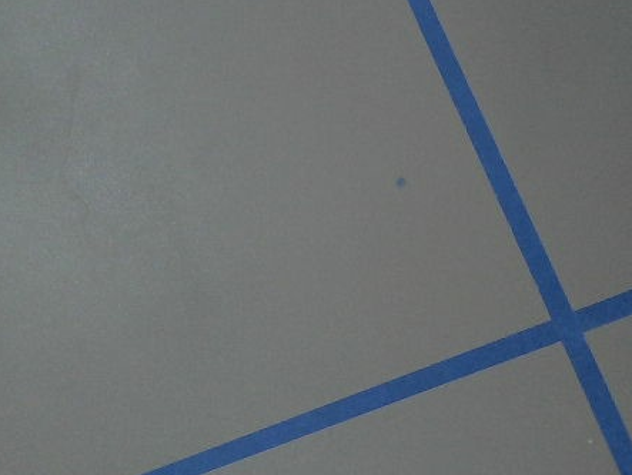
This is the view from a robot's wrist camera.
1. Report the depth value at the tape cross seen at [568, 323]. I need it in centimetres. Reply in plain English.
It's about 29.9 cm away.
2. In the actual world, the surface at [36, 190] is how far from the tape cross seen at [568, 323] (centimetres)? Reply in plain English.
approx 29.4 cm
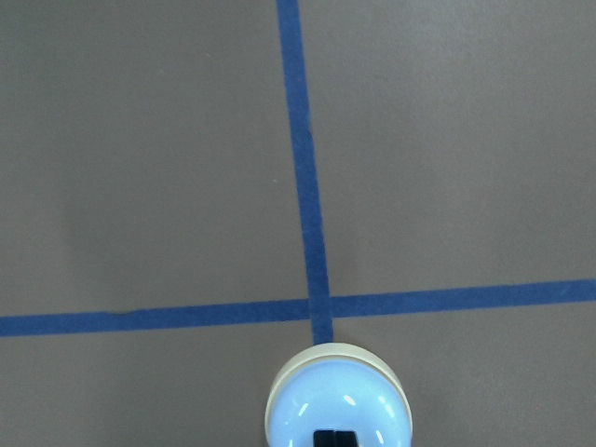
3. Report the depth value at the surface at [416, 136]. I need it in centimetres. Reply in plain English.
It's about 19.4 cm away.
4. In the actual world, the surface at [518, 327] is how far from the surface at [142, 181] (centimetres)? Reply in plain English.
approx 18.5 cm
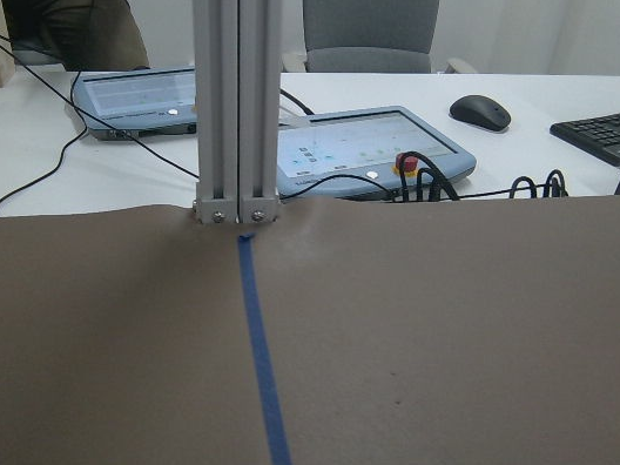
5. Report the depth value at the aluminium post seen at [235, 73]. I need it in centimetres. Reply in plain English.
It's about 40.1 cm away.
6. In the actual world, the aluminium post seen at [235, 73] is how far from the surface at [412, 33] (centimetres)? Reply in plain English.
approx 134.9 cm
